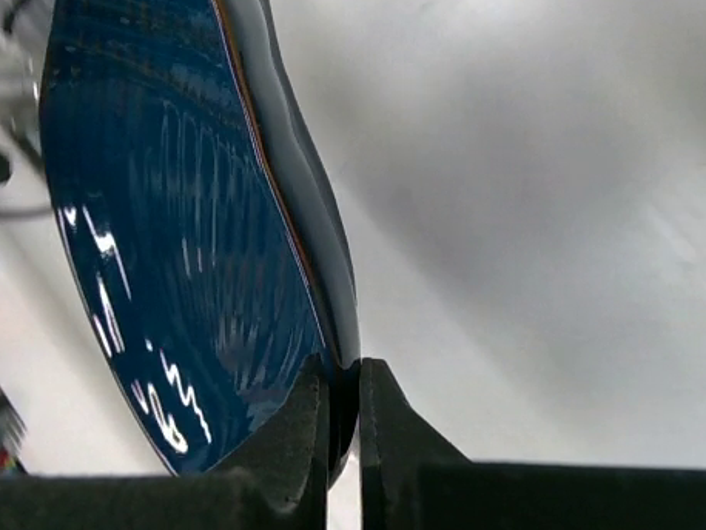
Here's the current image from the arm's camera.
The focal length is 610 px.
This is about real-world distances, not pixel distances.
1. Measure the straight-line distance from pixel column 352, row 117 to pixel column 113, row 251.
14.9 cm
2. How distant is pixel column 484, row 157 from pixel column 618, row 57?
7.0 cm
3. What's the distance between pixel column 48, row 288 and pixel column 45, row 3?
27.9 cm
4. What is the depth value of pixel column 45, row 3?
44.9 cm
5. Out of pixel column 618, row 57 and pixel column 484, row 157, which one is the farther away?
pixel column 484, row 157
6. Say the depth of pixel column 352, row 117.
31.9 cm
7. Which lies at a shorter distance from the camera: pixel column 121, row 332 or pixel column 48, row 288?
pixel column 121, row 332
8. Is pixel column 113, row 251 less than 30 cm out from the lens? Yes or no?
yes
